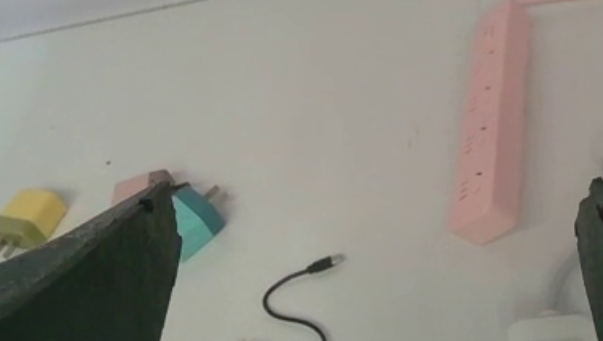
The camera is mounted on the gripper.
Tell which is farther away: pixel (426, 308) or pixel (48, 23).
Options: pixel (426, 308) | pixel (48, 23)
pixel (48, 23)
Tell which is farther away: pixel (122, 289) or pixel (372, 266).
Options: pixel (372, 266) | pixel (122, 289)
pixel (372, 266)
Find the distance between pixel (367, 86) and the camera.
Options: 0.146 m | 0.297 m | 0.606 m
0.606 m
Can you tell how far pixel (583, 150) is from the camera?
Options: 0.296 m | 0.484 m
0.484 m
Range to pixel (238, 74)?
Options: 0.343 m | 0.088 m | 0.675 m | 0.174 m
0.675 m
